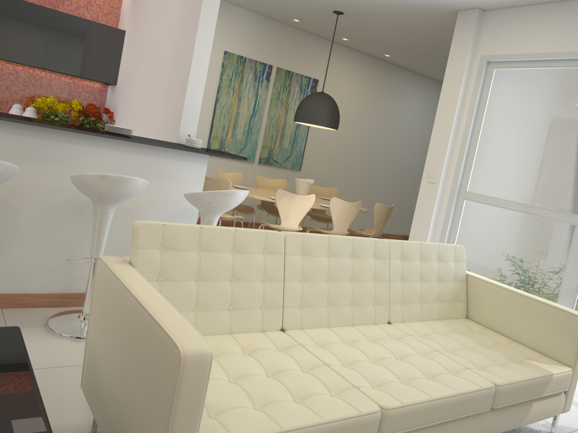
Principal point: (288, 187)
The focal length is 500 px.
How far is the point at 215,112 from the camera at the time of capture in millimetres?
7165

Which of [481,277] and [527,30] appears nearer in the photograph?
[481,277]

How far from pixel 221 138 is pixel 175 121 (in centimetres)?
288

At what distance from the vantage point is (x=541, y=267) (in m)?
4.58

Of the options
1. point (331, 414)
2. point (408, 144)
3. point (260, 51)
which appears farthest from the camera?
point (408, 144)

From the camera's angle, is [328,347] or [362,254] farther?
[362,254]

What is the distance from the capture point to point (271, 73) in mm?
7591

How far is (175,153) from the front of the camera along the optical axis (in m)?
3.67

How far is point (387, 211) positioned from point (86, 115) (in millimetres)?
3931

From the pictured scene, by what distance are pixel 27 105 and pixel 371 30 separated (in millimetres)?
4554

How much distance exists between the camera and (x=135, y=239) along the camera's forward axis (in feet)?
7.01

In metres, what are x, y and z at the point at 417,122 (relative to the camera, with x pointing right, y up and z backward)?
(2.46, 1.25, -9.59)

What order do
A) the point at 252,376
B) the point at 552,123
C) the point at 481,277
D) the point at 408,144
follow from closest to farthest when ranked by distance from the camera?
the point at 252,376 < the point at 481,277 < the point at 552,123 < the point at 408,144

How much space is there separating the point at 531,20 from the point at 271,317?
13.5 ft

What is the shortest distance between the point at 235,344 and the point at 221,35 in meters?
5.60

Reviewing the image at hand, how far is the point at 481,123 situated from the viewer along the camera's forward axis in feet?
17.2

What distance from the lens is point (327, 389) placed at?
6.67 feet

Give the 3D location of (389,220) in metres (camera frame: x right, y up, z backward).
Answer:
(1.93, -0.65, -9.63)

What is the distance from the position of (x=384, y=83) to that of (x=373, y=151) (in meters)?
1.24

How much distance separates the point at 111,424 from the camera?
1.81 m

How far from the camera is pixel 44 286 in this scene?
332 centimetres

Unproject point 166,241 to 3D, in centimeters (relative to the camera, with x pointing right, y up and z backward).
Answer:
(-54, -24, -221)

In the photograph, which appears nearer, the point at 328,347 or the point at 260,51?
the point at 328,347
